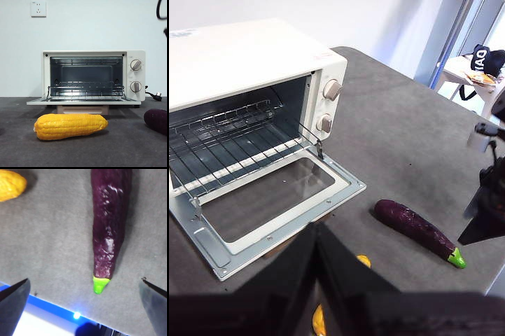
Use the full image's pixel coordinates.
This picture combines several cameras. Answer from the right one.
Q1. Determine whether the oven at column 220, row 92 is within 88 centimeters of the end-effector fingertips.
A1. yep

